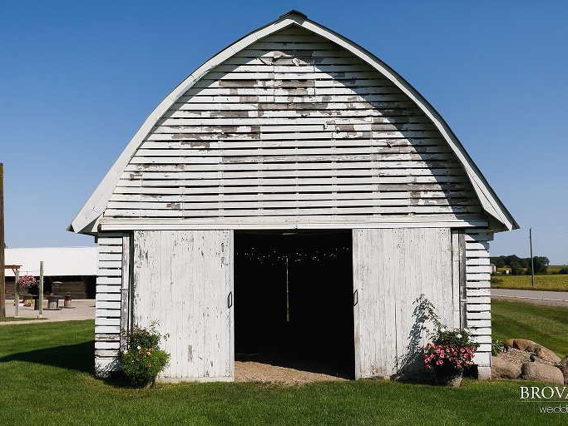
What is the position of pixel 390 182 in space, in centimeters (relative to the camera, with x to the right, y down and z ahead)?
(198, -57, 1106)

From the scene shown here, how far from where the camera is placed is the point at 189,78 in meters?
10.7

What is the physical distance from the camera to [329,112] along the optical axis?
11116 mm

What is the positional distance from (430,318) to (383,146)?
10.8ft

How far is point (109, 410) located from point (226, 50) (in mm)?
6350

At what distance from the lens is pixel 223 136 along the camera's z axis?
1111cm

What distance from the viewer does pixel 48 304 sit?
1376 inches

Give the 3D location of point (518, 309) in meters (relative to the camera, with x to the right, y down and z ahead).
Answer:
(11.91, 4.87, 30.03)

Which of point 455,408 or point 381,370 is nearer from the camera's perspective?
point 455,408

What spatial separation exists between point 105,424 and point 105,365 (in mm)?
3095

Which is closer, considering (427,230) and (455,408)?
(455,408)

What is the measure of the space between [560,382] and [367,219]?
472 centimetres

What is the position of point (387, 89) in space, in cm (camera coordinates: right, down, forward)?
(194, -230, 1109)

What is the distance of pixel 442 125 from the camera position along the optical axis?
35.1ft

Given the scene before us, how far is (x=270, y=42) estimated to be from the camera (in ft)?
36.5

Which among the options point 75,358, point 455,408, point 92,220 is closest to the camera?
point 455,408

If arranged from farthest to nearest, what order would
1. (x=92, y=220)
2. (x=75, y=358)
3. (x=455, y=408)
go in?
(x=75, y=358)
(x=92, y=220)
(x=455, y=408)

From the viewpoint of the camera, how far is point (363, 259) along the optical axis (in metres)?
11.1

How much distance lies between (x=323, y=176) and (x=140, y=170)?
3362 mm

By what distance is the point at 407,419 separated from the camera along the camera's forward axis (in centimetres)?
803

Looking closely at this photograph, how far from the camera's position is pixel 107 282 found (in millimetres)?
10984

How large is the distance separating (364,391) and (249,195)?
401 centimetres

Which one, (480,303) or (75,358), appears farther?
(75,358)
